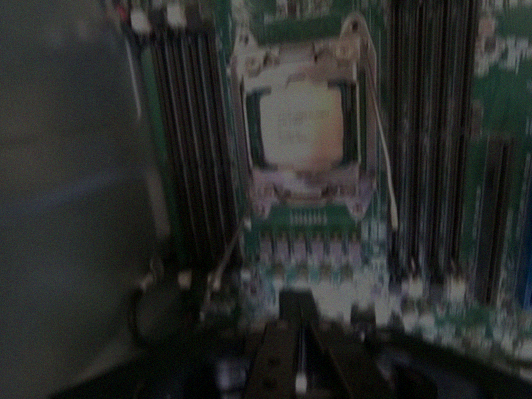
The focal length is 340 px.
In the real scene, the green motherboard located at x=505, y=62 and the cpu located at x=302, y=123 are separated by 9.8 cm, point to point.
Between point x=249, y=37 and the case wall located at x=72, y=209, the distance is 12.2 cm.
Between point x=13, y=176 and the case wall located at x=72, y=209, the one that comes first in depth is point x=13, y=176.
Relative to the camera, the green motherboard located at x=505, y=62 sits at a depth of 15.6 cm.
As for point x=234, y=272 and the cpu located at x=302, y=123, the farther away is point x=234, y=272.
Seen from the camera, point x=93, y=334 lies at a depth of 16.8 cm.
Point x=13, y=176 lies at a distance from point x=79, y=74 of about 5.9 cm.
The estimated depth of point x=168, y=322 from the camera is 22.4 cm.
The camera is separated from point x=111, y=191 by 18.0 cm.
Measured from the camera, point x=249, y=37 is 18.0 cm away.
